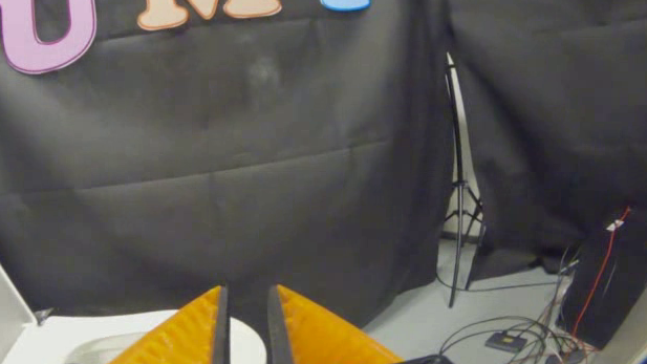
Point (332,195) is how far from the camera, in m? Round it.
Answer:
0.78 m.
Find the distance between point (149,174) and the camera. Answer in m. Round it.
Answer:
0.61 m.
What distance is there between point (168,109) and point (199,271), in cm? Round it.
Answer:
41 cm.
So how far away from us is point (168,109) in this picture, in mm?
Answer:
598 mm.
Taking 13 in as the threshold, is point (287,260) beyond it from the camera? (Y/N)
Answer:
Y.
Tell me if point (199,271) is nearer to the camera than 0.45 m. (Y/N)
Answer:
N.
